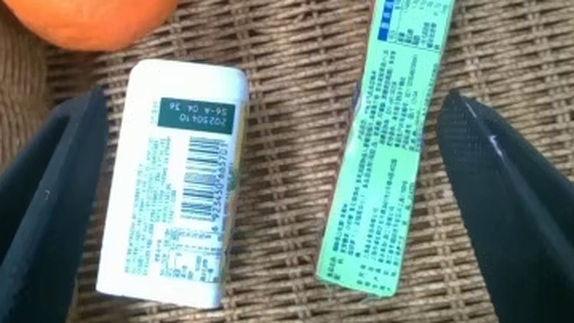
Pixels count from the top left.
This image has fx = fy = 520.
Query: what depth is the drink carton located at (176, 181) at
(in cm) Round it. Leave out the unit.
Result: 17
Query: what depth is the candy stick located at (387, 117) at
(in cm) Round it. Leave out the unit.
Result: 19
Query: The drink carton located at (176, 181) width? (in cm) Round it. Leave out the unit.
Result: 4
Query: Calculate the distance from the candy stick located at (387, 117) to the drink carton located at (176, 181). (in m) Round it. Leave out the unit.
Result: 0.08
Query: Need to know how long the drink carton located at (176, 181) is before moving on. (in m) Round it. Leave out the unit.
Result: 0.08
